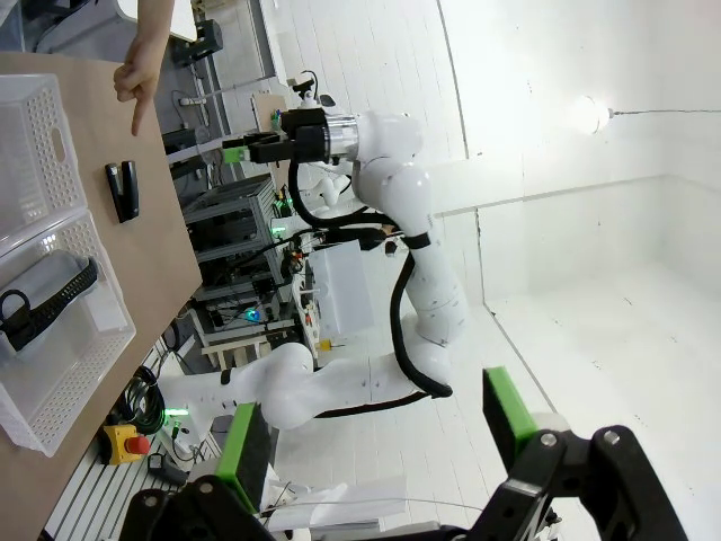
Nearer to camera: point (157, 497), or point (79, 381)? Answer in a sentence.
Between point (157, 497) and point (79, 381), the one closer to the camera is point (157, 497).
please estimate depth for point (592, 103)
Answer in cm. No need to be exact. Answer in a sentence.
Point (592, 103) sits 311 centimeters from the camera.
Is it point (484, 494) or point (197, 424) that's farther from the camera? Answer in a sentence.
Checking point (484, 494) against point (197, 424), the farther from the camera turns out to be point (484, 494).
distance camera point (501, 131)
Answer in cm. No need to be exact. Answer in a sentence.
The depth of point (501, 131) is 336 centimeters.
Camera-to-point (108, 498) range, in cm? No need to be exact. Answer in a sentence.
Along the camera's viewing axis, point (108, 498) is 63 centimeters out.
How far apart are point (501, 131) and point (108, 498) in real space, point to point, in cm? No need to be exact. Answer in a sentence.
distance from point (501, 131) to point (108, 498) is roughly 373 centimeters
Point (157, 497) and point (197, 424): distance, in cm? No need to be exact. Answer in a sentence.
A string stretched from point (157, 497) to point (197, 424) would measure 94 centimeters.
